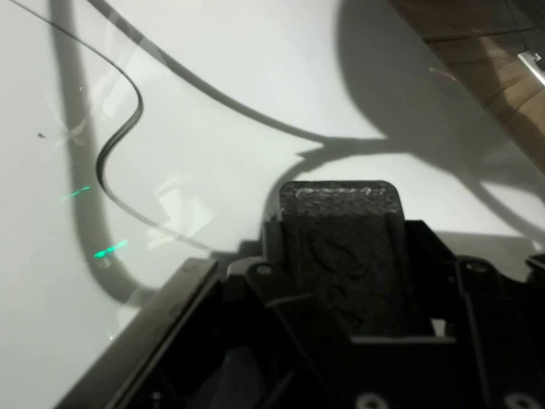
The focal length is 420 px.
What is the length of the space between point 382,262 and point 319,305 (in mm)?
58

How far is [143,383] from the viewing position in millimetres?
81

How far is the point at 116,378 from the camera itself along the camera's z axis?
0.270 feet

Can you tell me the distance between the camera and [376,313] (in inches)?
5.48

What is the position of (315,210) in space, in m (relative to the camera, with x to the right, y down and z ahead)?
(0.016, 0.002, 0.160)

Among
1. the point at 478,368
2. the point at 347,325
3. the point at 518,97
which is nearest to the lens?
the point at 478,368

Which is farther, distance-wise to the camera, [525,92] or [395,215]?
[525,92]

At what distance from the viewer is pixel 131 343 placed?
92mm

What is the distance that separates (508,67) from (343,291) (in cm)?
64.5

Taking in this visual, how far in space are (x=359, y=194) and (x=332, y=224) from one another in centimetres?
1.8

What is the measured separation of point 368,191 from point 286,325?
8.8 cm

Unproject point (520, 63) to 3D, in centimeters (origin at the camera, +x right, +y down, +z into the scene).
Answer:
(41.2, -23.5, 69.1)

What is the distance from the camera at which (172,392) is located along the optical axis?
83 millimetres

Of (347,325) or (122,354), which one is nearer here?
(122,354)

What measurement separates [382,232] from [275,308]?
7.2cm

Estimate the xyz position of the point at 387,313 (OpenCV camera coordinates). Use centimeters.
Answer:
(3.9, 3.6, 13.9)

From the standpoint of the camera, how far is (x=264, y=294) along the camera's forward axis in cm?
10.8

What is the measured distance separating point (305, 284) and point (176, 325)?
57 millimetres

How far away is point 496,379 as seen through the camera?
7.5cm

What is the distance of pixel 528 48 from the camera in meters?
0.795

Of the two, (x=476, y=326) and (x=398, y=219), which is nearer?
(x=476, y=326)

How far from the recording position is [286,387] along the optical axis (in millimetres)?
84

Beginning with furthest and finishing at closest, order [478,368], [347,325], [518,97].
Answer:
[518,97] > [347,325] > [478,368]
